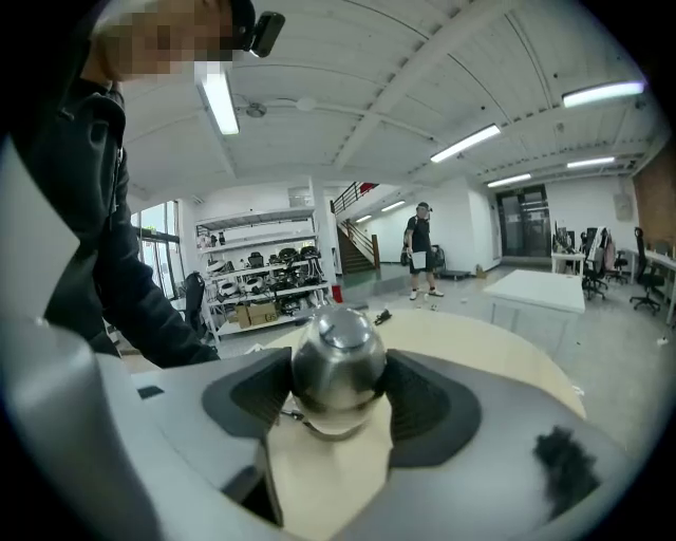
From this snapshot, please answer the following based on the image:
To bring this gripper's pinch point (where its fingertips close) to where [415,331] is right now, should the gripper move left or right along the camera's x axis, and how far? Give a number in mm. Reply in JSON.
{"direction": "right", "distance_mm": 311}

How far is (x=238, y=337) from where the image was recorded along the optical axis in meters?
2.15

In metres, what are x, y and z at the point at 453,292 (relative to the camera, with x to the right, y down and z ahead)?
(2.360, 0.451, 2.941)

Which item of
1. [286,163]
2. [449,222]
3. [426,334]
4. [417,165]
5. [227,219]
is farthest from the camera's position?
[449,222]

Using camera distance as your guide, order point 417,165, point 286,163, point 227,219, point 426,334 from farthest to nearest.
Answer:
point 417,165, point 286,163, point 227,219, point 426,334

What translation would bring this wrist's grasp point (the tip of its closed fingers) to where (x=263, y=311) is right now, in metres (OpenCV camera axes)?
(-1.184, 0.568, 2.161)

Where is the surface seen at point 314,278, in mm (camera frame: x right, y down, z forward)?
(-446, 128, 2602)

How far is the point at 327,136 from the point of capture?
207.1 cm

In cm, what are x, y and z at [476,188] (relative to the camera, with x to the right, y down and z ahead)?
(391.0, -237.1, 347.8)

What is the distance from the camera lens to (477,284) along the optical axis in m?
3.03

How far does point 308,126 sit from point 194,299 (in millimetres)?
2763

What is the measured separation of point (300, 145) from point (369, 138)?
3.735 feet

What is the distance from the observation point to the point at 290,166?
266.4 cm

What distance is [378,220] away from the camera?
6542mm

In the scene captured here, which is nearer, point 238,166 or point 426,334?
point 426,334

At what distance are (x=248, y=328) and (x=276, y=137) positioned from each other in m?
2.89

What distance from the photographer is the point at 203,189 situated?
2201 mm

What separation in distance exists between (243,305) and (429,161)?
4.59 metres

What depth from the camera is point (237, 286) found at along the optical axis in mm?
2355

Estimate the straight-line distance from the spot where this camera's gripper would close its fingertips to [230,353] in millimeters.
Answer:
2456

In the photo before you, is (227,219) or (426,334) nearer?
(426,334)

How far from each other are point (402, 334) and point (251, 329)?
2.34 m

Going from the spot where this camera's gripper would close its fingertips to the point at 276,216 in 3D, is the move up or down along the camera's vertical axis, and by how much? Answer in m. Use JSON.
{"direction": "up", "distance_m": 0.970}

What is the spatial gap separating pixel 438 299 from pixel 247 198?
327.91 inches

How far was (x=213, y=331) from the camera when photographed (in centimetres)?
202.0

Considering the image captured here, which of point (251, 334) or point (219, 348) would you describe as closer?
point (219, 348)

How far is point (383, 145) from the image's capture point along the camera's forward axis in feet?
7.83
